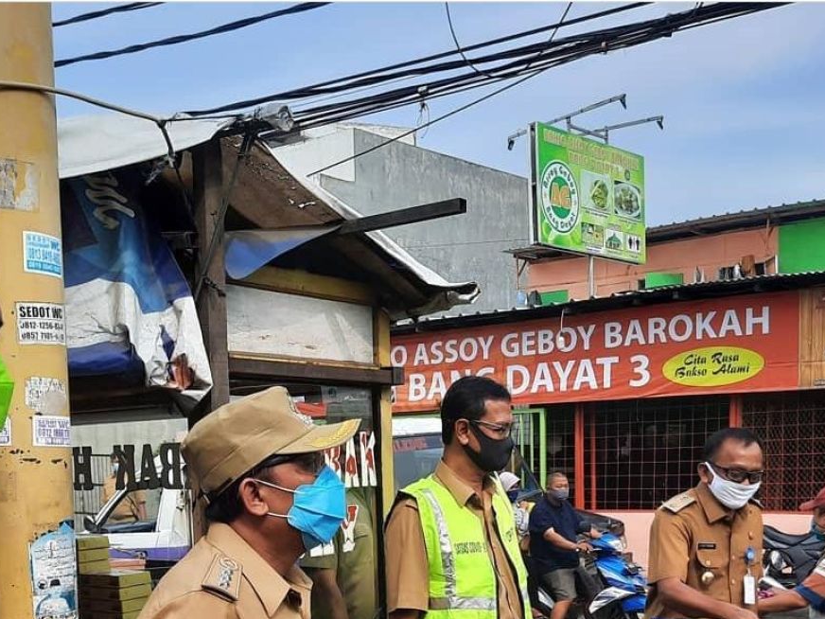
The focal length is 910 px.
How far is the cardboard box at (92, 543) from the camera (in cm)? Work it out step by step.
Edges: (75, 542), (108, 540)
True size: about 19.1 cm
Apparent size = sqrt((108 - 75)^2 + (542 - 540)^2) = 33 px
Depth = focal length * true size / apparent size = 910 * 19.1 / 33 = 526.7 cm
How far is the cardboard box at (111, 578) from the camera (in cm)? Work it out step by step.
Edges: (78, 578), (151, 578)
True size: about 39.6 cm
Apparent size = 151 - 78 = 73 px
Depth = focal length * true size / apparent size = 910 * 39.6 / 73 = 493.6 cm
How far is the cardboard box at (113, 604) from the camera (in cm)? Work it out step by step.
Edges: (79, 607), (144, 604)
True size: about 35.7 cm
Apparent size = sqrt((144 - 79)^2 + (607 - 604)^2) = 65 px
Depth = focal length * true size / apparent size = 910 * 35.7 / 65 = 499.8 cm
